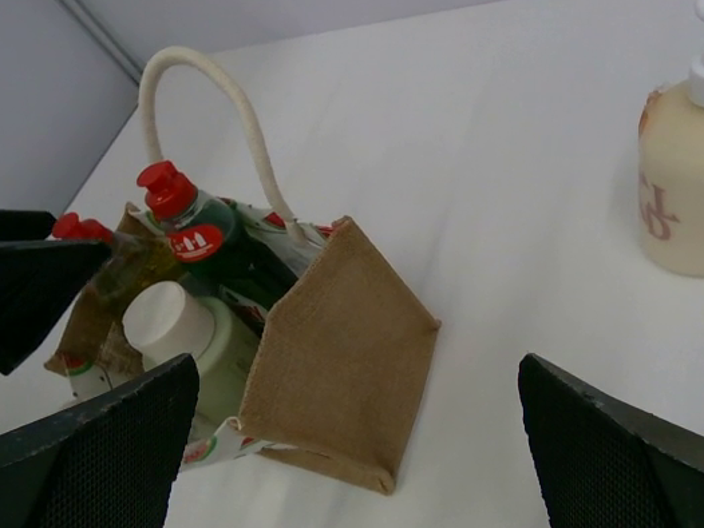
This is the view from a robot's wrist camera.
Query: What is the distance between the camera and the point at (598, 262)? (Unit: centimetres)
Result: Maybe 38.9 centimetres.
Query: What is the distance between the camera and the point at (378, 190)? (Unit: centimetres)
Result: Looks like 53.4 centimetres.
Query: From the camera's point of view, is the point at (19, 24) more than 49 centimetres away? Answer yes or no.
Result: Yes
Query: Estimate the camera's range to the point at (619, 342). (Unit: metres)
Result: Close to 0.350 metres.
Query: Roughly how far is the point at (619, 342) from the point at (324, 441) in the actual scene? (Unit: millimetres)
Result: Just about 211 millimetres.
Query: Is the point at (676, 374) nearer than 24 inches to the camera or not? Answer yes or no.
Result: Yes
